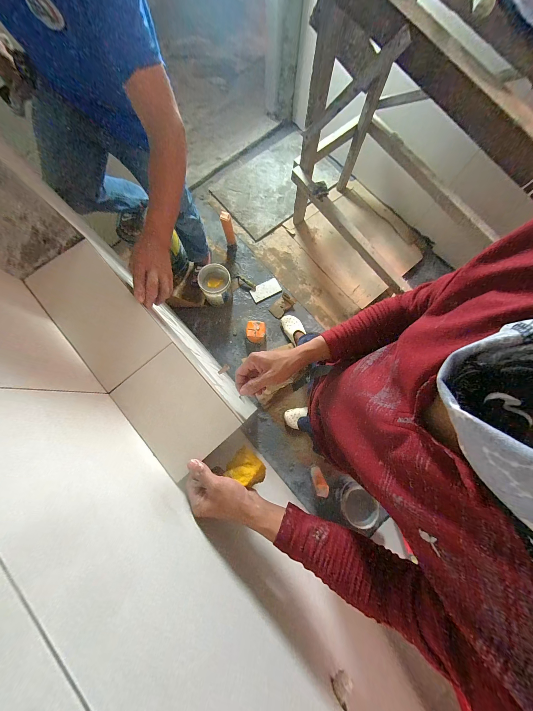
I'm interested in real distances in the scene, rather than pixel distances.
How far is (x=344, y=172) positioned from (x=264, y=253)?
81.3cm

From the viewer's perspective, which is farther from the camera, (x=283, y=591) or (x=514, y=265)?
(x=283, y=591)

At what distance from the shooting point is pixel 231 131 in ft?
5.899

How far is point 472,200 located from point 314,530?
156.0 centimetres

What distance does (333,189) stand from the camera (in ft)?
5.475

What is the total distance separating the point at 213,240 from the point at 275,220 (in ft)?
1.473

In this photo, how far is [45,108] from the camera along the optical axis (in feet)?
2.240

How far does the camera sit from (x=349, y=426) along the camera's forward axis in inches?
13.58

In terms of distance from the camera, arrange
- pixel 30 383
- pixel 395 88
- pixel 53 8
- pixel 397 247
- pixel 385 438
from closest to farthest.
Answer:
pixel 385 438
pixel 30 383
pixel 53 8
pixel 395 88
pixel 397 247

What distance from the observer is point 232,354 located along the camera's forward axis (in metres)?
1.403

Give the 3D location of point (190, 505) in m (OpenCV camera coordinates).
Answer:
(-0.119, 0.234, 0.362)

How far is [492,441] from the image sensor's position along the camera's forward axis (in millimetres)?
116

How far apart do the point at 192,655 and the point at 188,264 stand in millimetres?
1620

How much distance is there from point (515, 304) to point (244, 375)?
1.184 ft

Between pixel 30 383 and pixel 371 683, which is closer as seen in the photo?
pixel 30 383

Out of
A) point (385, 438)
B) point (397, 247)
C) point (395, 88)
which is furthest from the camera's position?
point (397, 247)

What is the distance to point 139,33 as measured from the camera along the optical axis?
0.437 metres

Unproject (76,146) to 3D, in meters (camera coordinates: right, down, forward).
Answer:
(-0.635, -0.698, 0.775)

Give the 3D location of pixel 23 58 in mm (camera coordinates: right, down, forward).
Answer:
(-656, -800, 625)

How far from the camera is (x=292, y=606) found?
16.02 inches

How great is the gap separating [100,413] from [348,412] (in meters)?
0.379

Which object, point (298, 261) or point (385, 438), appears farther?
point (298, 261)

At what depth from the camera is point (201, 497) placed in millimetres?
363
